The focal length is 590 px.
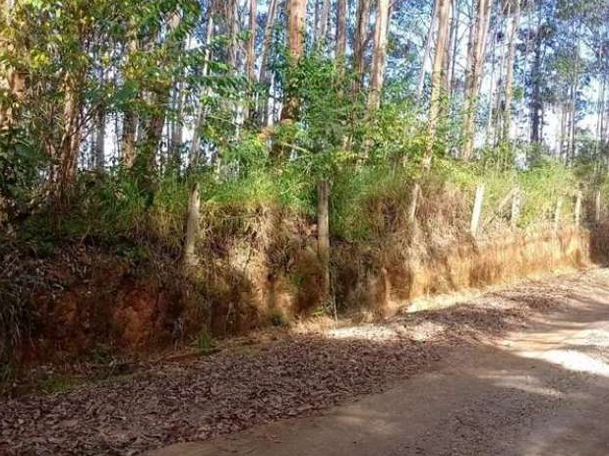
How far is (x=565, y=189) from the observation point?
16265 millimetres

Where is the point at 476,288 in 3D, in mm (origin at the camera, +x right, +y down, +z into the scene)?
(3322, 1167, 11427)

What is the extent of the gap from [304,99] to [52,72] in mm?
4012

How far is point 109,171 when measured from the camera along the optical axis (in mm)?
7101

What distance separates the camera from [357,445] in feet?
13.3

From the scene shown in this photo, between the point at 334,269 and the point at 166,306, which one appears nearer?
the point at 166,306

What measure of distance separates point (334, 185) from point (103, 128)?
3.56 metres

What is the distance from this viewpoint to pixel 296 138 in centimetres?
887

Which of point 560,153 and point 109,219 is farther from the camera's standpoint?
point 560,153

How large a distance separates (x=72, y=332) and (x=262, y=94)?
434 centimetres

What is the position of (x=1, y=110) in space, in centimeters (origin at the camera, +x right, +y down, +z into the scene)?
(-307, -119, 601)

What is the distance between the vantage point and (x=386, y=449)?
3.98 metres

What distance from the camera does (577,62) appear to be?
93.1 feet

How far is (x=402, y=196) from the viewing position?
34.7 feet

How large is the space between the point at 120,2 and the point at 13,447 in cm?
432

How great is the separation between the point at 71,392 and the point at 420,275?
6.60 metres

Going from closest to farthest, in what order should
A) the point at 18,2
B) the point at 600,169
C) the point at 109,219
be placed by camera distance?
the point at 18,2 < the point at 109,219 < the point at 600,169

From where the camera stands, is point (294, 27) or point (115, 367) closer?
point (115, 367)

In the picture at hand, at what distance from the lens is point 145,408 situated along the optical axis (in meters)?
4.58

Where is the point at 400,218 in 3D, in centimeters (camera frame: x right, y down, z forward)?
(171, -17, 1050)

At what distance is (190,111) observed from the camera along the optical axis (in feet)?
24.0

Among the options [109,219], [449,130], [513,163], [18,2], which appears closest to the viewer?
[18,2]

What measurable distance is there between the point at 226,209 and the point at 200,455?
14.9 feet
